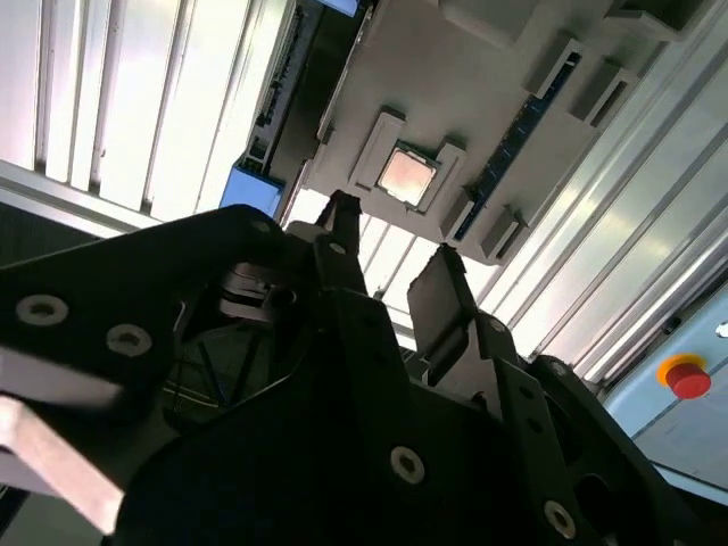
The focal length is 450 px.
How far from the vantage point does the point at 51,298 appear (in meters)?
0.066

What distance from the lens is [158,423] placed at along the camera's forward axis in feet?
0.219

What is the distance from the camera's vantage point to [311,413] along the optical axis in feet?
0.246

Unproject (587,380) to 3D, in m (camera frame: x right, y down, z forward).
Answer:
(0.218, 0.106, 0.433)

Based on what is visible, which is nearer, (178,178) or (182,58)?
(182,58)

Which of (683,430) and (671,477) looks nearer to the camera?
(683,430)

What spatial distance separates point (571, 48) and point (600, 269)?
0.184 m

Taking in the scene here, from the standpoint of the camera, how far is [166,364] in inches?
2.60

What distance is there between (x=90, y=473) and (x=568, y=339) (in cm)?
41.6

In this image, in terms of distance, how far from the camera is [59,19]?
286mm

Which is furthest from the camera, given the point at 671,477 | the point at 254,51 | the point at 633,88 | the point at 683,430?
the point at 671,477

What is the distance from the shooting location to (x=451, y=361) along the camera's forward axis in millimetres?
122

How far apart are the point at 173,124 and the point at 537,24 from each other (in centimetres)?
24.9

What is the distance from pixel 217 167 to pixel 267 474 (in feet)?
1.004

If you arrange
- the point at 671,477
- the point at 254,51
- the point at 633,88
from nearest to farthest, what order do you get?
the point at 633,88 < the point at 254,51 < the point at 671,477

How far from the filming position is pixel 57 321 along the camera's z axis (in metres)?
0.063

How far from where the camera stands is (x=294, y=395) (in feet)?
0.251

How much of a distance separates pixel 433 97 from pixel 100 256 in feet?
0.854

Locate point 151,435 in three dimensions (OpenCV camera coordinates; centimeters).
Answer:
(-3.0, 2.4, 6.5)

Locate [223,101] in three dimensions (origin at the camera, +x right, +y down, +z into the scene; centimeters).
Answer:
(-9.5, -11.6, 30.9)

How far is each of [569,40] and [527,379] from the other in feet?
0.779

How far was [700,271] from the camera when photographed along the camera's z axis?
36.6 cm
